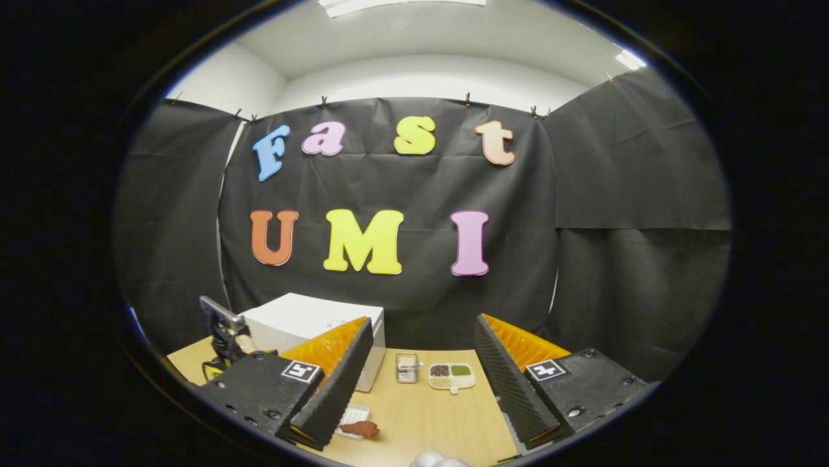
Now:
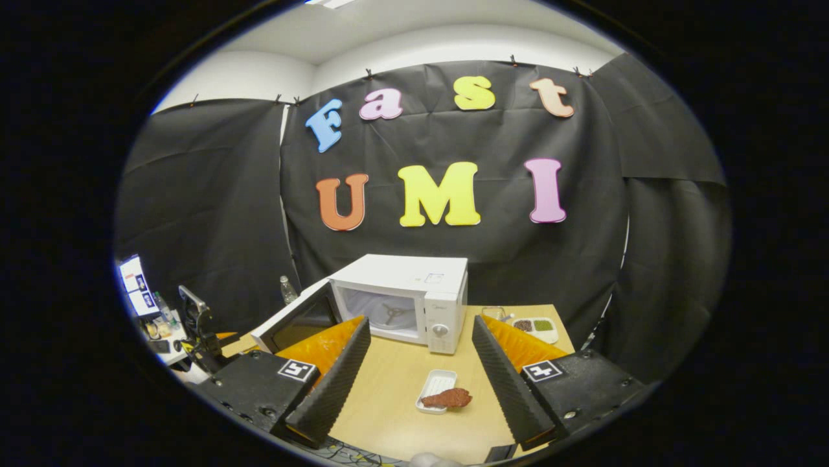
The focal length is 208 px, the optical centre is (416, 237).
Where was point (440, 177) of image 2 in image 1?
[365, 224]
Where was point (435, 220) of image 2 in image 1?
[357, 267]
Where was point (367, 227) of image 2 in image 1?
[293, 265]
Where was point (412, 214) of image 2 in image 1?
[335, 258]
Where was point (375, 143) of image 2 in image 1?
[310, 180]
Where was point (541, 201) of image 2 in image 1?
[463, 254]
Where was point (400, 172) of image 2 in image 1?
[328, 215]
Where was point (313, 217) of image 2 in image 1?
[245, 247]
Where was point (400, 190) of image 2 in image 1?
[326, 233]
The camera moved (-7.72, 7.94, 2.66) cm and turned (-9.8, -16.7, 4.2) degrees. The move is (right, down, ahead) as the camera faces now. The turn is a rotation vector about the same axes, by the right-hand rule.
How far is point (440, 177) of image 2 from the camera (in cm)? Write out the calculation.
Match in image 1: (365, 224)
Lens distortion: too large to triangulate
Depth ≈ 87.0 cm
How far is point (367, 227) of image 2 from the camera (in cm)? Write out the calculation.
Match in image 1: (293, 265)
Lens distortion: too large to triangulate
Depth ≈ 97.7 cm
